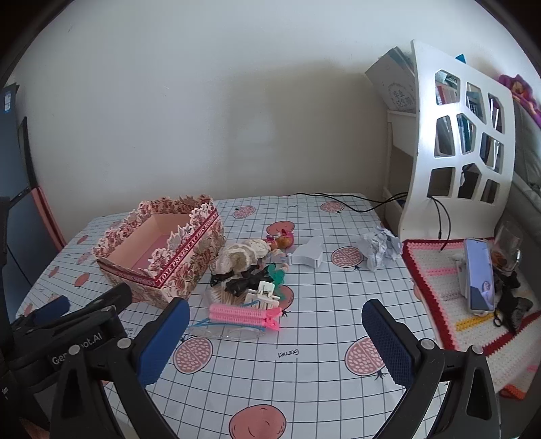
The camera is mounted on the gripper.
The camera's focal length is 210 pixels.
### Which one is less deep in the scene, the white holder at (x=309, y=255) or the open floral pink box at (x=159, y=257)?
The open floral pink box

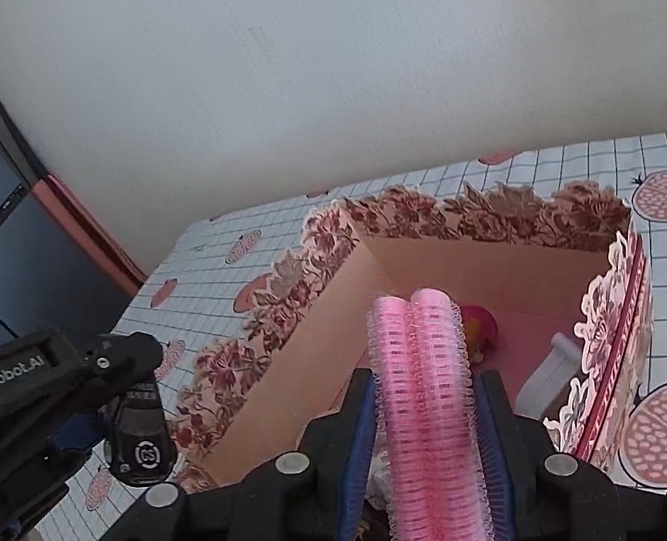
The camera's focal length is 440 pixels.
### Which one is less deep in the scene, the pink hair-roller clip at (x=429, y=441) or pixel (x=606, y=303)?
The pink hair-roller clip at (x=429, y=441)

